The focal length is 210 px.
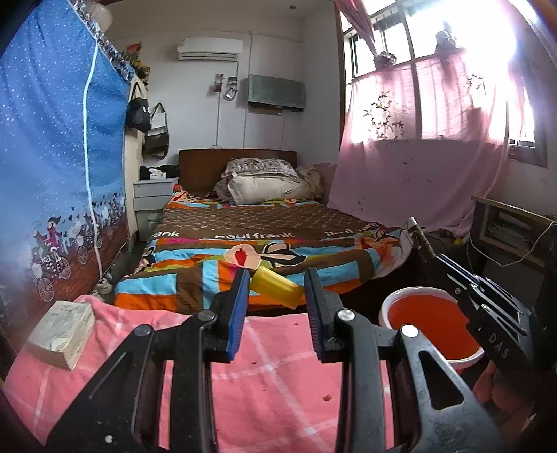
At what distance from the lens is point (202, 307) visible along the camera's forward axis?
508 mm

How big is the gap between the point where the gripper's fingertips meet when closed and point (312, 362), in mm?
174

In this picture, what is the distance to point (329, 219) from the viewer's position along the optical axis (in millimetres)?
1430

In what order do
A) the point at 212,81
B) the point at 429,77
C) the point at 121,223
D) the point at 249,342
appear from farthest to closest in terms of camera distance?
the point at 212,81, the point at 121,223, the point at 429,77, the point at 249,342

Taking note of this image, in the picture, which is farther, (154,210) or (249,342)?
(154,210)

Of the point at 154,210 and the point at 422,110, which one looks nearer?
the point at 422,110

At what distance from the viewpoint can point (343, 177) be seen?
1.742 m

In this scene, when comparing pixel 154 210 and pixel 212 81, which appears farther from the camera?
pixel 212 81

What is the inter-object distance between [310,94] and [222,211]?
72.33 inches

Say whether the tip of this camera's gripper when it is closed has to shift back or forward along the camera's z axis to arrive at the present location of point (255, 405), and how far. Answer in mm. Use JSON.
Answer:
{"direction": "forward", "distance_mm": 27}

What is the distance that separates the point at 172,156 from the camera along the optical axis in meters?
2.197

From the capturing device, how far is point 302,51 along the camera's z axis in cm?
230.4

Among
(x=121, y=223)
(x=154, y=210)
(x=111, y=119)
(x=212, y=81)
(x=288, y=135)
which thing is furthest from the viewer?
(x=288, y=135)

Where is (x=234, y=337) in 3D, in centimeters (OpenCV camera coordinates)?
(-1.5, 4.4, 7.2)

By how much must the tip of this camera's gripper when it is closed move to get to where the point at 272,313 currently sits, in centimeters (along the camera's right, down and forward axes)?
(-0.5, 22.2, 43.7)

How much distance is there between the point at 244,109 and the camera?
2.333 meters

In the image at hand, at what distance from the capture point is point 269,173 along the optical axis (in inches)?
80.73

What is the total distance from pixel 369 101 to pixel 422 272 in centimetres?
138.7

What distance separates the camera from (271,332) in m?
0.280

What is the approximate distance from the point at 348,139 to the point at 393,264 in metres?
1.302

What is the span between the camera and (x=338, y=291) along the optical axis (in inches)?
25.65

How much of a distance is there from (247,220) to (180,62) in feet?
7.322

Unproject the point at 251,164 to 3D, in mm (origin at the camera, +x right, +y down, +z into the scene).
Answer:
(-228, -573, 2077)

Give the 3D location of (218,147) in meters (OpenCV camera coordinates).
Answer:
(-0.662, -0.885, 2.355)

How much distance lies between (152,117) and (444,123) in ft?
8.912

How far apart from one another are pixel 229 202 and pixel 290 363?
5.829 feet

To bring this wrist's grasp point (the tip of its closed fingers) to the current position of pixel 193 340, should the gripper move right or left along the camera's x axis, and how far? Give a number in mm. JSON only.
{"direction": "left", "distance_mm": 27}
